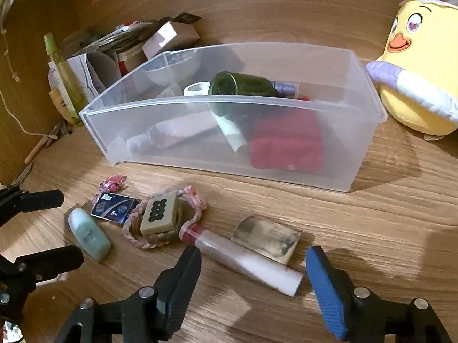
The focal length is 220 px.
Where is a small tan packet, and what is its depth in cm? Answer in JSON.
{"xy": [265, 240], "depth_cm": 13.1}
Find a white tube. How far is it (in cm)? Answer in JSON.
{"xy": [247, 261], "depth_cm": 12.0}
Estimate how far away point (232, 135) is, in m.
0.142
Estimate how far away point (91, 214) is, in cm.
16.4
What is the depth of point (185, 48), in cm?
29.8
